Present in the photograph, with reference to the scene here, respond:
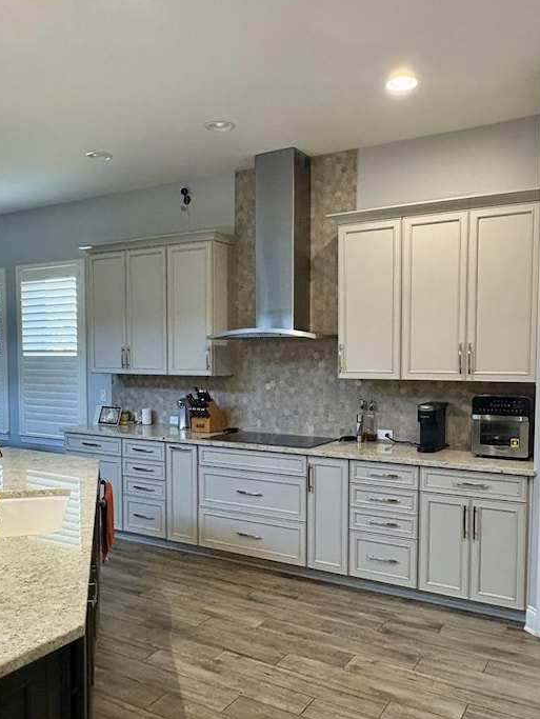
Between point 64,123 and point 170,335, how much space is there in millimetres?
1734

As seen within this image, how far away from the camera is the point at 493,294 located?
3.62m

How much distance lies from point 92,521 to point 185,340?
273 centimetres

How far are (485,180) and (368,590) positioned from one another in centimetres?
275

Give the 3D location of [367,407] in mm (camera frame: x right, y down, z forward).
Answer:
(708, 352, 4394)

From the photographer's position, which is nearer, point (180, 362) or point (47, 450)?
point (180, 362)

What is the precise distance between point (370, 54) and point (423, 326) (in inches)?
62.8

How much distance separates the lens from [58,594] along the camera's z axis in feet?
5.16

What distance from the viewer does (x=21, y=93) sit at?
3490 mm

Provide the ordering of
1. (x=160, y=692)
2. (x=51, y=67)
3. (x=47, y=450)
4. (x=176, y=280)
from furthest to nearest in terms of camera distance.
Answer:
(x=47, y=450) → (x=176, y=280) → (x=51, y=67) → (x=160, y=692)

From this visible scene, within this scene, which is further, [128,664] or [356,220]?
[356,220]

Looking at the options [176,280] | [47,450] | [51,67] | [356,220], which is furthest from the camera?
[47,450]

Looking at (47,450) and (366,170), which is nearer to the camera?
(366,170)

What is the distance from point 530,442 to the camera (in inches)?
142

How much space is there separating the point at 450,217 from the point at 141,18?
205cm

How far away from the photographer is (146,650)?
9.95 ft

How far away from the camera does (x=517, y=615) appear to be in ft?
11.0

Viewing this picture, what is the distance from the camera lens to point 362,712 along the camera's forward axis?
2.51m

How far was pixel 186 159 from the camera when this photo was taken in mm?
4669

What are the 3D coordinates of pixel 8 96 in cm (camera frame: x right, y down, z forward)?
(-149, -150, 353)

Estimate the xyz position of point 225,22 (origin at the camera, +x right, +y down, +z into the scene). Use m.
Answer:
(-0.20, -1.49, 2.76)

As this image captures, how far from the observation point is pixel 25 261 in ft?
21.0

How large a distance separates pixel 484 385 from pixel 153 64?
2.73m
